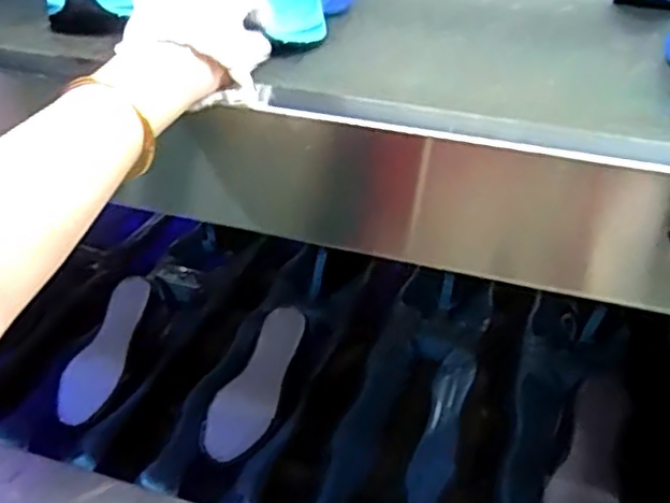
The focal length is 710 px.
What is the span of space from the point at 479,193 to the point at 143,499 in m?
0.539

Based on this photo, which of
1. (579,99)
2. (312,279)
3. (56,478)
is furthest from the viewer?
(312,279)

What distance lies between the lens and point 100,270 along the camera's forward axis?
112.9cm

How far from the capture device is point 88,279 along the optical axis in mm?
1117

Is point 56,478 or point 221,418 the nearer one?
point 56,478

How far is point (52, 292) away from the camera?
3.648ft

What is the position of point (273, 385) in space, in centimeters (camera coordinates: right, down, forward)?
(-7.6, 16.5, 87.9)

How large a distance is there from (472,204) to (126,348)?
18.97 inches

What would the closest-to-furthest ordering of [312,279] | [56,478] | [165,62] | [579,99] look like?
[165,62], [579,99], [56,478], [312,279]

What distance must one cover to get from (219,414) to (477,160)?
447 mm

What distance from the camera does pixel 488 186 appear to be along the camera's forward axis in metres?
0.913

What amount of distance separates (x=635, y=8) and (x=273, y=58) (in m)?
0.433

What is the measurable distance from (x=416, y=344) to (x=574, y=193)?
1.046ft

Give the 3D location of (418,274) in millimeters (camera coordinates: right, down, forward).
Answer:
(131, 36, 1118)

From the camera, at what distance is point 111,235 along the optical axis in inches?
45.43

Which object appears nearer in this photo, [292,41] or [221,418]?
[292,41]

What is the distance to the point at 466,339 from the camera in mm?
1015

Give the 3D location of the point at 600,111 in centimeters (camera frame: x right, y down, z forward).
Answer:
(18.9, -10.0, 50.7)

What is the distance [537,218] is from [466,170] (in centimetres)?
11.1

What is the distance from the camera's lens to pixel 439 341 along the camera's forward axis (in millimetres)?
1031

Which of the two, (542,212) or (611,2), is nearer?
(611,2)

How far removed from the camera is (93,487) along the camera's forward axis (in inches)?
28.10

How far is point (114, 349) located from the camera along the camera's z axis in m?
0.901
